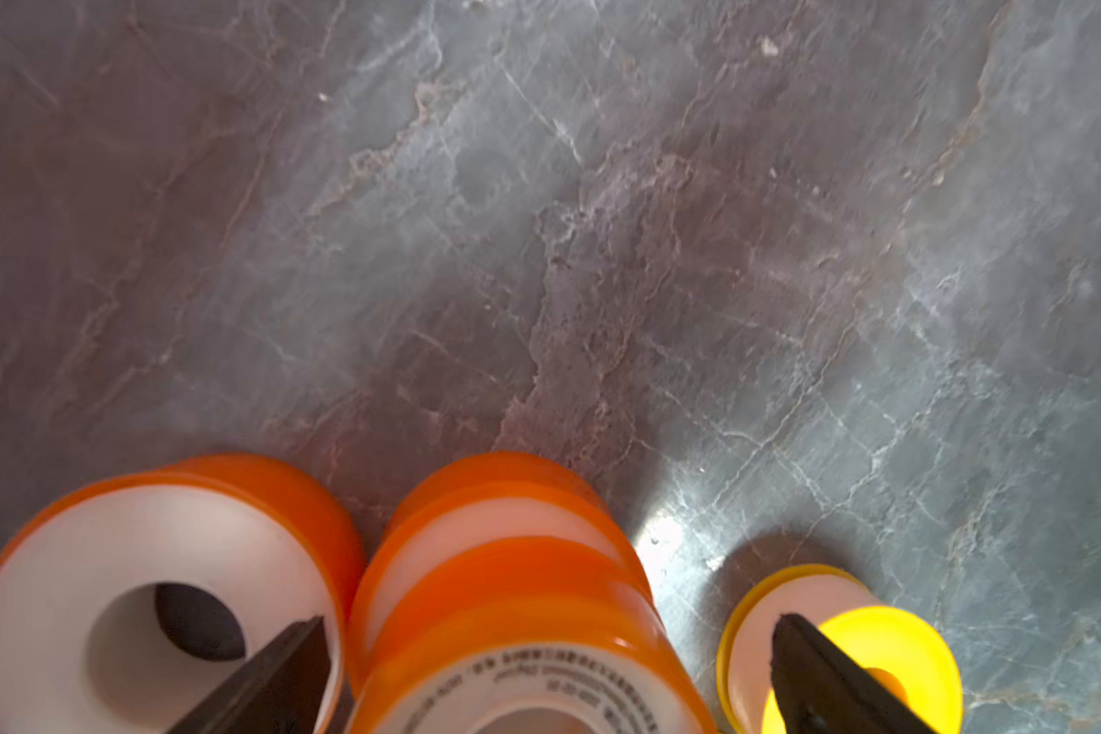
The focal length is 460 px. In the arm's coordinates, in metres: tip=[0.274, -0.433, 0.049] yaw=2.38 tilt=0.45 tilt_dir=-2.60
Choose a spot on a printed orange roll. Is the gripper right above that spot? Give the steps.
Printed orange roll: pixel (520, 691)
Spot straight below the gripper: (546, 640)
Offset right in the image ~ -0.007 m
Offset up in the image ~ 0.004 m
Image right, in the arm's axes = (cos(yaw), sin(yaw)) = (cos(2.38), sin(2.38)) = (-0.724, 0.690)
Image up, in the arm's axes = (-sin(yaw), cos(yaw)) = (-0.690, -0.724)
Move = offset right * image right + offset up * image up = -0.007 * (-0.724, 0.690) + 0.004 * (-0.690, -0.724) = (0.002, -0.008) m
New position = tip + move = (0.274, -0.433) + (0.002, -0.008) = (0.276, -0.441) m
Distance to move = sqrt(0.002**2 + (-0.008)**2) = 0.008 m
Lined up (within 0.02 m)? 0.008 < 0.02, so yes
